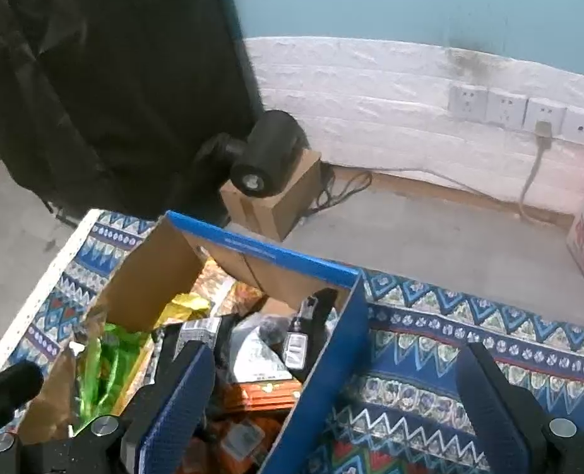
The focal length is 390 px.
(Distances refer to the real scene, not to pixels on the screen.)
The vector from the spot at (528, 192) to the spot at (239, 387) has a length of 80.5 cm.
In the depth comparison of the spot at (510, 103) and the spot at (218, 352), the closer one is the spot at (218, 352).
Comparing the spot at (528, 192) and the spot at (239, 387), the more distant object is the spot at (528, 192).
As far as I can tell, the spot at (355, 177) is 100.6 cm from the camera.
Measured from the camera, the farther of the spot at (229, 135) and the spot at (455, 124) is the spot at (229, 135).
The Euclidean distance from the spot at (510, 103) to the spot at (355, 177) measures 45.1 cm.
